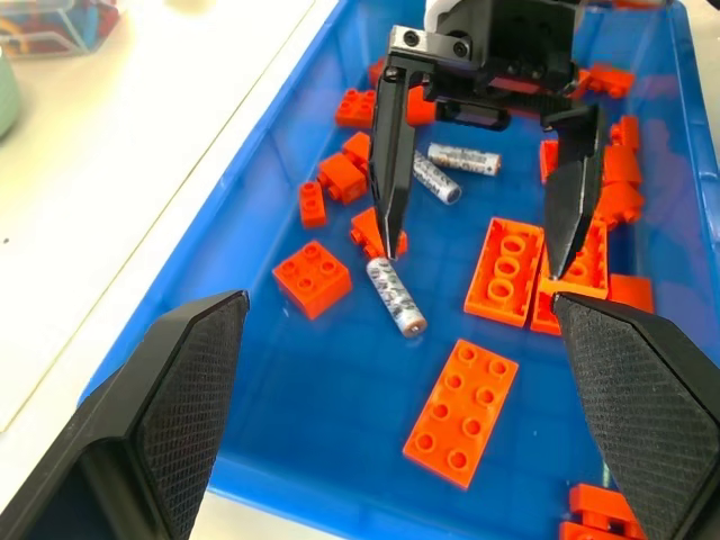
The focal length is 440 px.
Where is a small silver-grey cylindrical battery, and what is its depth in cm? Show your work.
Location: (394, 293)
Edges: (372, 260), (419, 335)
Apparent size = sqrt((419 - 372)^2 + (335 - 260)^2) = 89 px
Real size ≈ 4.7 cm
Distance = focal length * real size / apparent size = 440 * 4.7 / 89 = 23.2 cm
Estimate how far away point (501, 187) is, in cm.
27.2
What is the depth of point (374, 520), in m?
0.14
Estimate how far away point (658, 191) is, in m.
0.22
